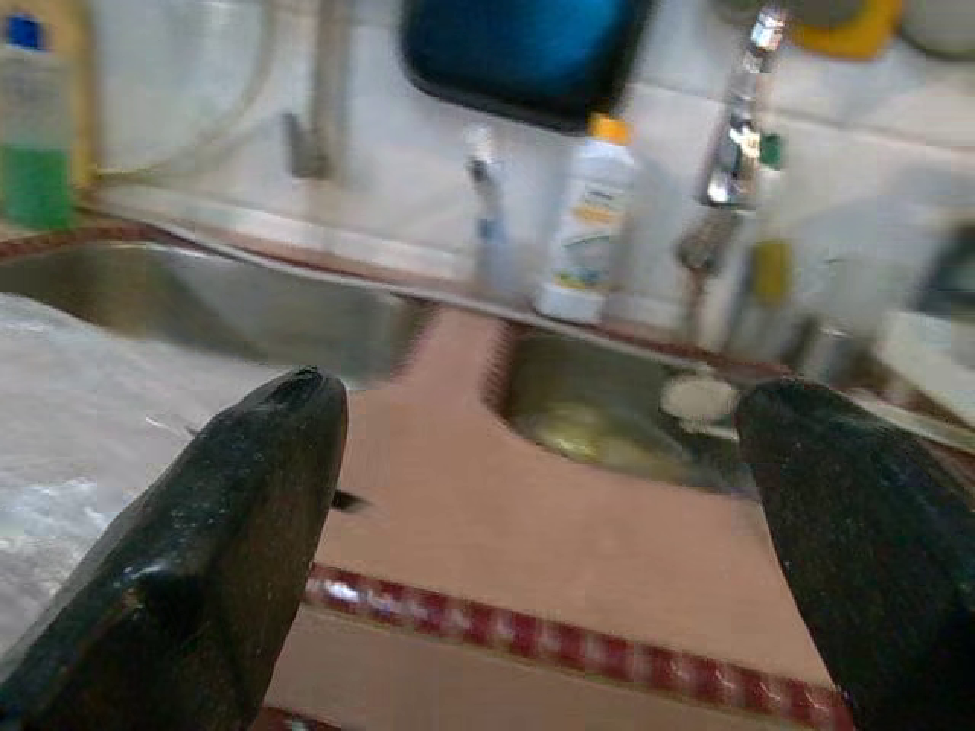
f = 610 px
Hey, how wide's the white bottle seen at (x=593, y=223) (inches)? About 3in.
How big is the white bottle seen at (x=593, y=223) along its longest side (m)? About 0.22m.
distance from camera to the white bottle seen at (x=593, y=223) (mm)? About 664mm.
